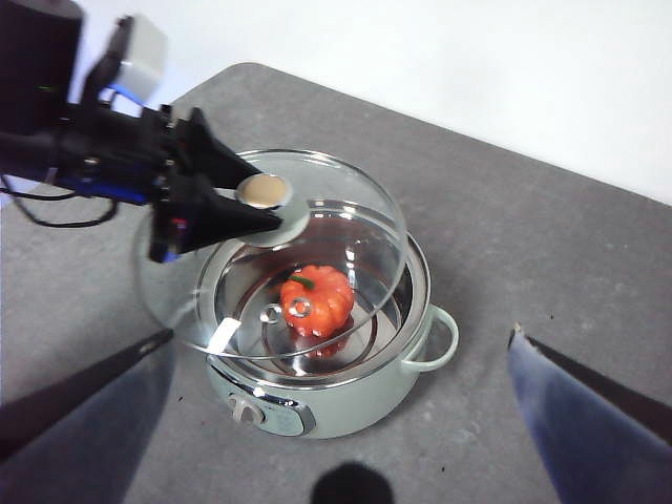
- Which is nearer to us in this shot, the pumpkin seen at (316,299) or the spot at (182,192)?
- That's the spot at (182,192).
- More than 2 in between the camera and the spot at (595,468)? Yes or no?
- Yes
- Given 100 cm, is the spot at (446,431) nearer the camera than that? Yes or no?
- Yes
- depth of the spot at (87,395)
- Looks like 8.9 cm.
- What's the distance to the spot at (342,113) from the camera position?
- The spot at (342,113) sits about 91.1 cm away.
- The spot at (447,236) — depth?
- Depth: 69.3 cm.
